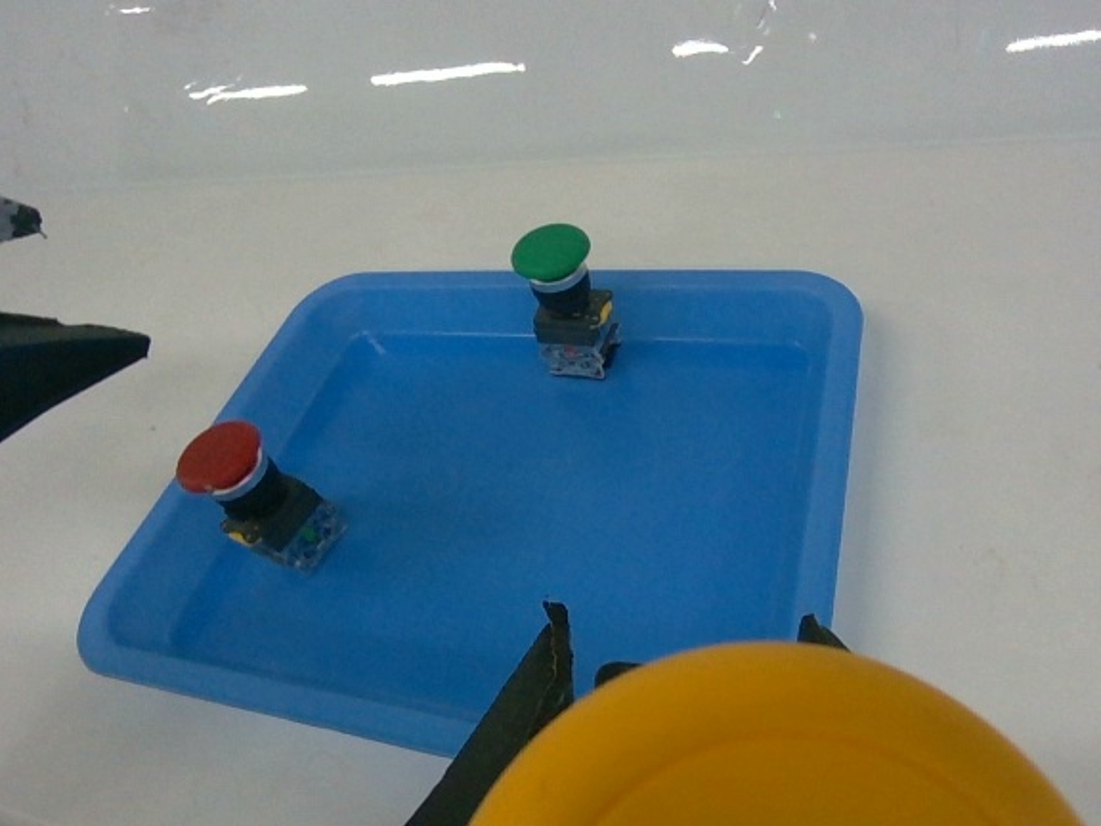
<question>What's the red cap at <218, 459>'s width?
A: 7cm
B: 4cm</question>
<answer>B: 4cm</answer>
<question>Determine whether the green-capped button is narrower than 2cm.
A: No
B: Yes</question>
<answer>A: No</answer>
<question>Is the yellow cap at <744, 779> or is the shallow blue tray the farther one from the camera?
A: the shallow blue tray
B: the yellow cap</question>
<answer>A: the shallow blue tray</answer>
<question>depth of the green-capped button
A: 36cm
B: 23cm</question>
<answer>A: 36cm</answer>
